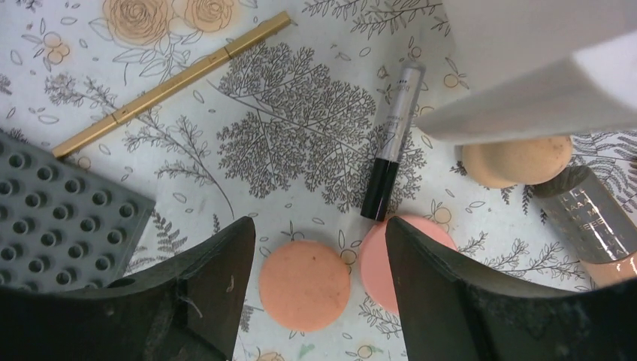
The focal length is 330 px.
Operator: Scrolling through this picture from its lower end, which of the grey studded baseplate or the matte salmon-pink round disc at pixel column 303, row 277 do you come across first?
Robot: the matte salmon-pink round disc
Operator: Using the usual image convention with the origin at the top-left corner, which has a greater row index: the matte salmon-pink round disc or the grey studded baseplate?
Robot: the matte salmon-pink round disc
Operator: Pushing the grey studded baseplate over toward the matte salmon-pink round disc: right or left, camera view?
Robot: right
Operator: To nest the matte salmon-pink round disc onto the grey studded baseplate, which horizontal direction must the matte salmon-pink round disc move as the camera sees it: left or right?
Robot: left
